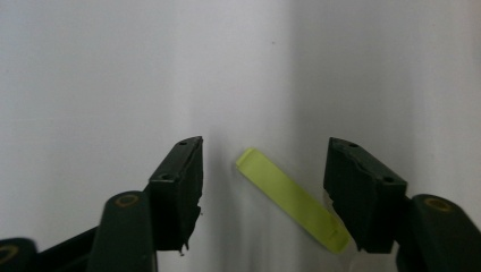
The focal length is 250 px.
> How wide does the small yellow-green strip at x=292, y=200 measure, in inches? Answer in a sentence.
The small yellow-green strip at x=292, y=200 has a width of 0.5 inches.
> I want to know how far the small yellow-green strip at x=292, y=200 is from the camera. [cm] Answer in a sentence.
Along the camera's viewing axis, the small yellow-green strip at x=292, y=200 is 11.5 centimeters out.
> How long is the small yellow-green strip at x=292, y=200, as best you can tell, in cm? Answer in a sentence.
The object referred to as the small yellow-green strip at x=292, y=200 is roughly 6.7 centimeters long.
